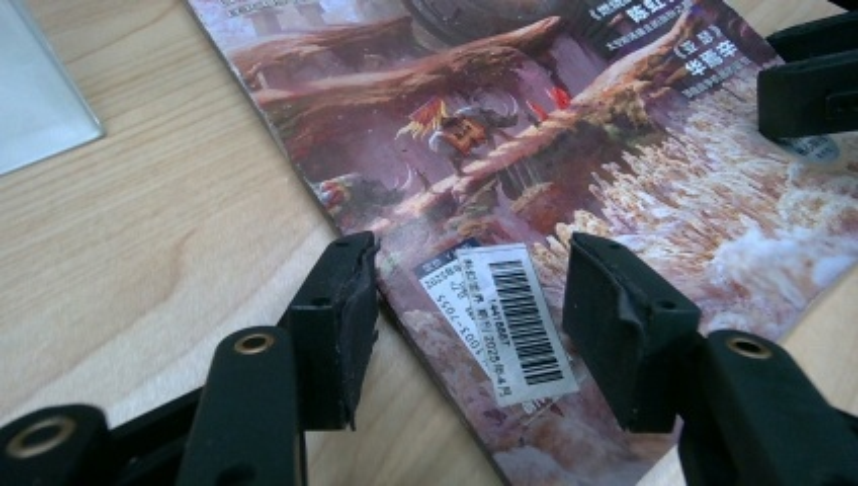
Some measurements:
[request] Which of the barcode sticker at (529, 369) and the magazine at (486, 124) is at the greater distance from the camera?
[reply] Comparing the barcode sticker at (529, 369) with the magazine at (486, 124), the object at greater depth is the magazine.
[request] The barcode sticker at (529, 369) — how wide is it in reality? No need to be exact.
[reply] Side to side, the width of the barcode sticker at (529, 369) is about 16mm.
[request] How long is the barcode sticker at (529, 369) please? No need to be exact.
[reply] At its longest, the barcode sticker at (529, 369) measures roughly 33mm.
